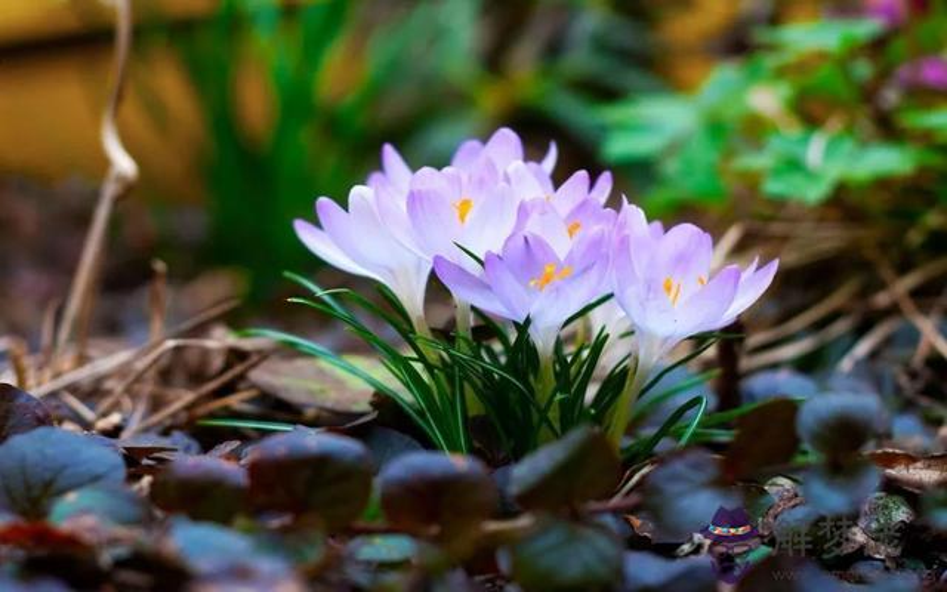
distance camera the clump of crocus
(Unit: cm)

46.3 cm

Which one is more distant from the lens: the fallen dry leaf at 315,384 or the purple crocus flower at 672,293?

The fallen dry leaf

